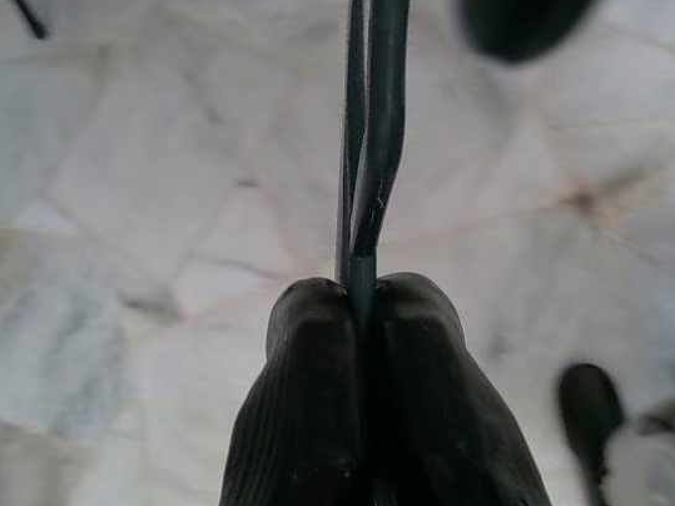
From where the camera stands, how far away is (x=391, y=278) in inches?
3.35

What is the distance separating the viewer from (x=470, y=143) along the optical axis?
2.188 feet

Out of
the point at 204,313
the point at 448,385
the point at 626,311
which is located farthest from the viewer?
the point at 204,313

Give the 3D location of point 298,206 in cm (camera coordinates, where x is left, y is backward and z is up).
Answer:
(5.5, -72.6, 6.7)

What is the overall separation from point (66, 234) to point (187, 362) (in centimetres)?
33.0

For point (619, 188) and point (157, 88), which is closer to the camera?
point (619, 188)

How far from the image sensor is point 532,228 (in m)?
0.634

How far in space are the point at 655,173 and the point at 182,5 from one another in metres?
0.750

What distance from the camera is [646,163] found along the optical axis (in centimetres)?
62.3

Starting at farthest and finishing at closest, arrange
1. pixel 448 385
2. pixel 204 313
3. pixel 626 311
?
pixel 204 313 → pixel 626 311 → pixel 448 385

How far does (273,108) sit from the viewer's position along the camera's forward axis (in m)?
0.793

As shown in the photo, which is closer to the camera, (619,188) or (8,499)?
(619,188)

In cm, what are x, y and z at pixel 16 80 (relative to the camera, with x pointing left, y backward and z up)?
(57.3, -89.2, 30.8)

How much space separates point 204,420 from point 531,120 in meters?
0.585

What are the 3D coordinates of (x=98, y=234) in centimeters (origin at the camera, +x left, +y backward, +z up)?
(39.2, -81.8, 3.0)

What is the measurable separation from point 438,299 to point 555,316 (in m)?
0.589

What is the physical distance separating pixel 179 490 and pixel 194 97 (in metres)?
0.595

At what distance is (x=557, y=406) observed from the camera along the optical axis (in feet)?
1.948

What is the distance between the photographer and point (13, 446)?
31.52 inches

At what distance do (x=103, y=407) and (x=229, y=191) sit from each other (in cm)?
37.4

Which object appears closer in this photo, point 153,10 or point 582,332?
point 582,332

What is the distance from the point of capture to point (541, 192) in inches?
25.15

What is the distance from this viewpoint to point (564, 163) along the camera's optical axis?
64.0cm
